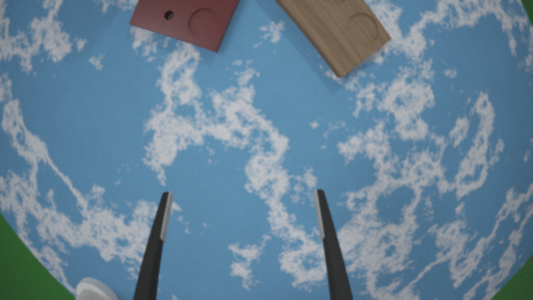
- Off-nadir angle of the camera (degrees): 14°
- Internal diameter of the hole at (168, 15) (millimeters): 12 mm
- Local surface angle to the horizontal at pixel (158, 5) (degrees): 0°
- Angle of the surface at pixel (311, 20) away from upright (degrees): 90°
